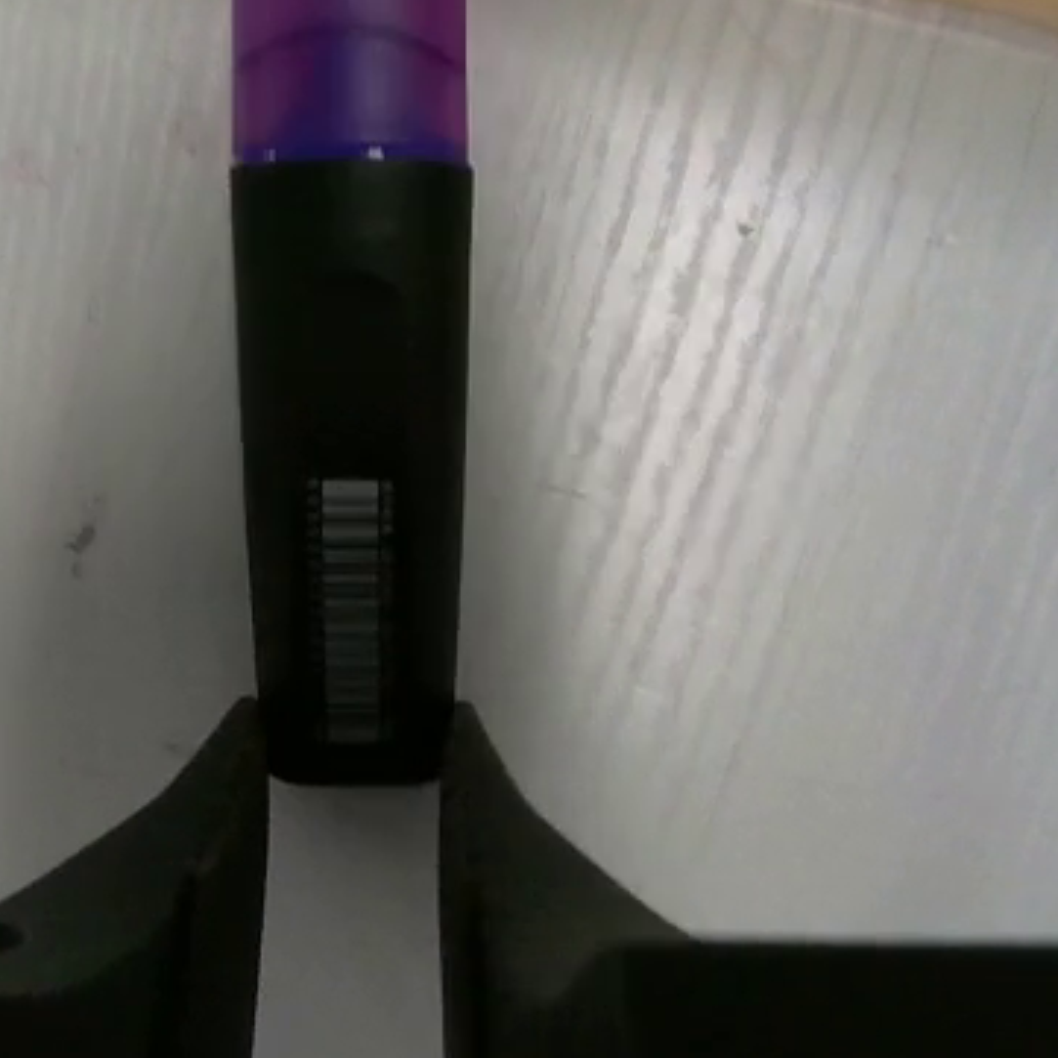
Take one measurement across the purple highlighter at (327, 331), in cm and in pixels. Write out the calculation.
Actual size ≈ 2.4 cm
Edges: (238, 331), (464, 331)
Apparent size = 464 − 238 = 226 px
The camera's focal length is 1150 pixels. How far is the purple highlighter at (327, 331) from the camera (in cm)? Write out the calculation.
Distance from the camera = focal length × actual size ÷ apparent size = 1150 × 2.4 ÷ 226 = 12.2 cm
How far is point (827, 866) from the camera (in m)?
0.152
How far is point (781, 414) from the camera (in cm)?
14.1
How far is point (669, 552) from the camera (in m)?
0.145
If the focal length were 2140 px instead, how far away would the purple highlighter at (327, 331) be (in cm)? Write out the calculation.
Distance from the camera = focal length × actual size ÷ apparent size = 2140 × 2.4 ÷ 226 = 22.7 cm
